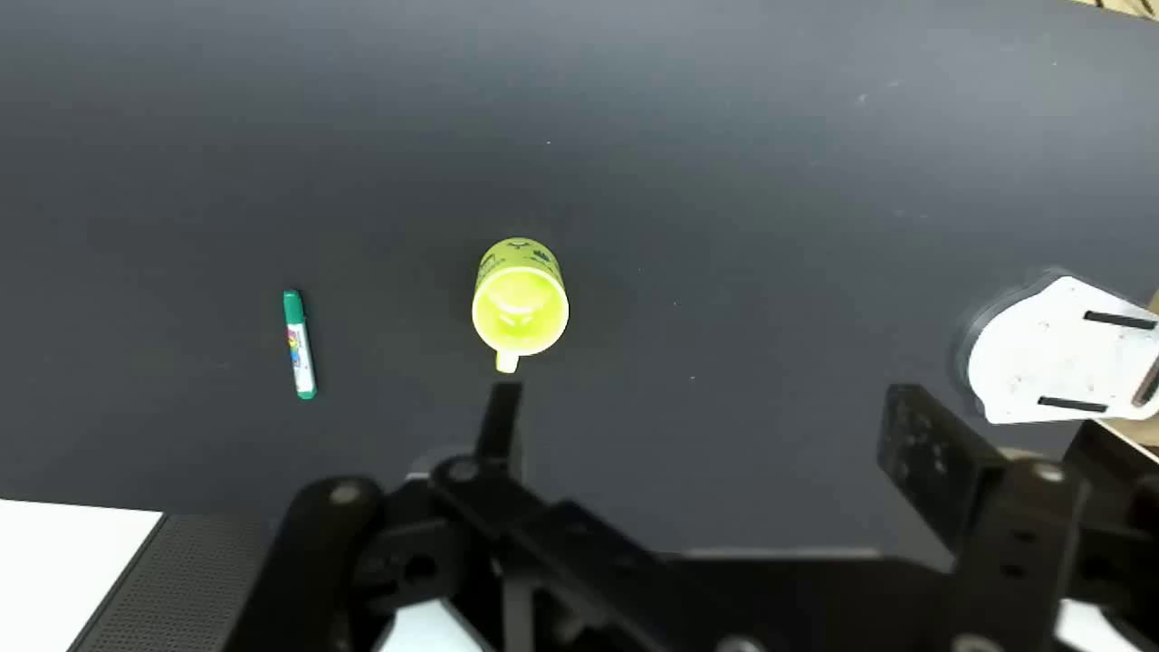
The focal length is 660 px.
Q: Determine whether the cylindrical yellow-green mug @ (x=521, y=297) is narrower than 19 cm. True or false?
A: True
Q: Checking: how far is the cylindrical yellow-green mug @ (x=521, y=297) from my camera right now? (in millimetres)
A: 639 mm
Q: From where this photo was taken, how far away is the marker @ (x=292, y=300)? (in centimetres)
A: 66.0 cm
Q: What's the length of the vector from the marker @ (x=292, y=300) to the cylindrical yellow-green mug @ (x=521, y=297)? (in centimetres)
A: 23.0 cm
